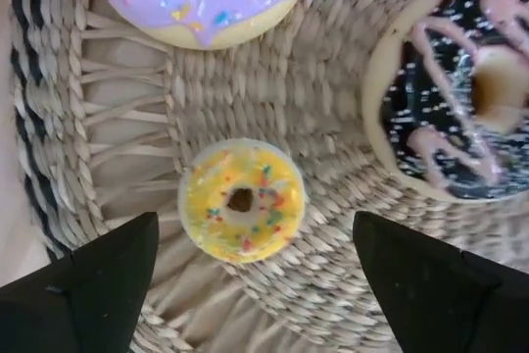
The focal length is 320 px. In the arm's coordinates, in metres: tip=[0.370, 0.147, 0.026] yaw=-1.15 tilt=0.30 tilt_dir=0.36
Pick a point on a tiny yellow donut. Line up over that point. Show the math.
Tiny yellow donut: pixel (242, 200)
Going straight down, the gripper lands at: (261, 223)
Gap right in the image ~ -0.007 m
Gap up in the image ~ 0.008 m
Image right, in the arm's axes = (cos(yaw), sin(yaw)) = (cos(-1.15), sin(-1.15)) = (0.408, -0.913)
Image up, in the arm's axes = (-sin(yaw), cos(yaw)) = (0.913, 0.408)
Move = gap right * image right + gap up * image up = -0.007 * (0.408, -0.913) + 0.008 * (0.913, 0.408) = (0.004, 0.010) m
Goal = tip + move = (0.370, 0.147) + (0.004, 0.010) = (0.374, 0.157) m
Distance to move = sqrt(0.004**2 + 0.010**2) = 0.011 m
Lined up before the move (within 0.02 m)? 0.011 < 0.02, so yes
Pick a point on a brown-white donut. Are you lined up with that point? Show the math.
Brown-white donut: pixel (456, 98)
Going straight down, the gripper lands at: (261, 223)
Gap right in the image ~ 0.065 m
Gap up in the image ~ 0.044 m
Image right, in the arm's axes = (cos(yaw), sin(yaw)) = (cos(-1.15), sin(-1.15)) = (0.408, -0.913)
Image up, in the arm's axes = (-sin(yaw), cos(yaw)) = (0.913, 0.408)
Move = gap right * image right + gap up * image up = 0.065 * (0.408, -0.913) + 0.044 * (0.913, 0.408) = (0.067, -0.041) m
Goal = tip + move = (0.370, 0.147) + (0.067, -0.041) = (0.437, 0.106) m
Distance to move = sqrt(0.067**2 + (-0.041)**2) = 0.079 m
Lined up (within 0.02 m)? 0.079 >= 0.02, so no
